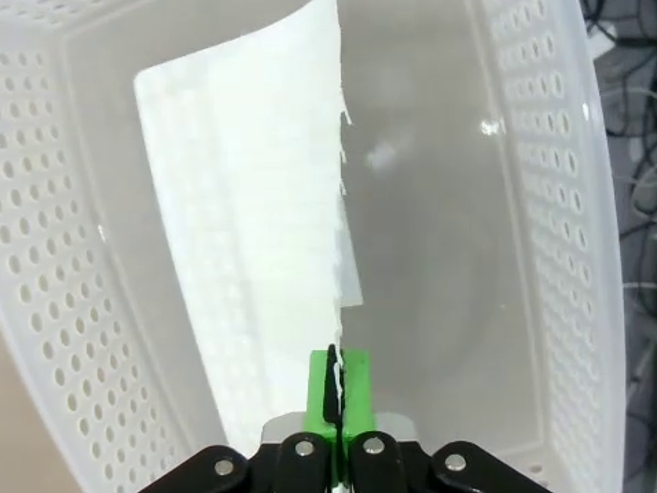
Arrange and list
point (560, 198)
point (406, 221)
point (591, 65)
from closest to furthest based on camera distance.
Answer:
1. point (591, 65)
2. point (560, 198)
3. point (406, 221)

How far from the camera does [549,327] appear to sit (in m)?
0.202

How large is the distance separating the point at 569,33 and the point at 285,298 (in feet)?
0.510

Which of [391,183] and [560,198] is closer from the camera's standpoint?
[560,198]

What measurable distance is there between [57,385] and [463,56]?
0.682 ft

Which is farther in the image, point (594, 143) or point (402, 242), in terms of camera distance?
point (402, 242)

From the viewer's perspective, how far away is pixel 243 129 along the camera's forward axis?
0.201 meters

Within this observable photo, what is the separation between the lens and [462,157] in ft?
0.642

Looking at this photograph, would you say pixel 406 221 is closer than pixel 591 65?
No

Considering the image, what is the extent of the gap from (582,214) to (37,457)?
339mm

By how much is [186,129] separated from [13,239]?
0.280 ft

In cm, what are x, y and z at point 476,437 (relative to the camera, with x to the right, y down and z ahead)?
(7.3, 9.6, 23.0)

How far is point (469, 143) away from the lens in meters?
0.194

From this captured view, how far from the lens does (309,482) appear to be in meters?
0.088

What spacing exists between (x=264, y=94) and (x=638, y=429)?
1384 millimetres

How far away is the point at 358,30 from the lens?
0.608 ft

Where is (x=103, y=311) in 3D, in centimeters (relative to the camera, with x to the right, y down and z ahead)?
(-10.4, 3.0, 21.4)

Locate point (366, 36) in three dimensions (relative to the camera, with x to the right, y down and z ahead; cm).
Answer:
(1.4, -8.3, 18.6)

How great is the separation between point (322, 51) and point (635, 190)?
1.045 meters

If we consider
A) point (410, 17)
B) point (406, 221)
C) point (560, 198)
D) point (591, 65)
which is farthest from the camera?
point (406, 221)

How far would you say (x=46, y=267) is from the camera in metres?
0.182

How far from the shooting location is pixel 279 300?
21.9 centimetres

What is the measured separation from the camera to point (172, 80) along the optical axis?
0.198 meters
